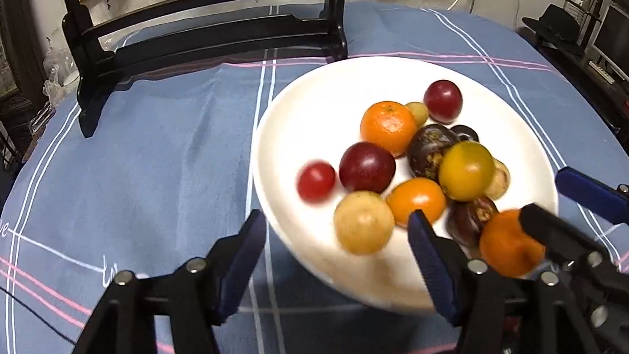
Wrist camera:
closest between the red tomato near <317, 177> and the pale yellow fruit near <363, 220>	The pale yellow fruit
the pale yellow fruit near <363, 220> - width	3.6 cm
the red tomato near <317, 177> real width	2.5 cm
spatial distance the white plate near <312, 120> to the pale yellow fruit near <363, 220>	11.4 cm
